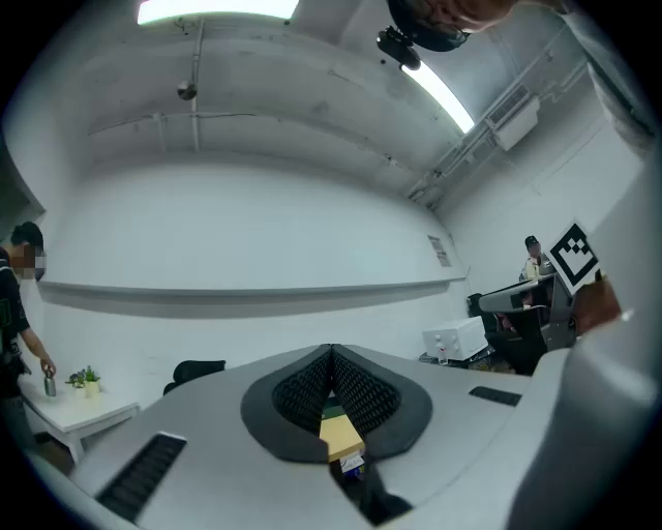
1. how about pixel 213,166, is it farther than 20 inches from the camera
yes
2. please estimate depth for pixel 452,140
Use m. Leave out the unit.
1.651
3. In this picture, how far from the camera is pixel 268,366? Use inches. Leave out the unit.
3.0
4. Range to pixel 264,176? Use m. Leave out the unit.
1.386
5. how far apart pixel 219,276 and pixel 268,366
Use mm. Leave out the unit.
1006
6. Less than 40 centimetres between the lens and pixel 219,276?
no
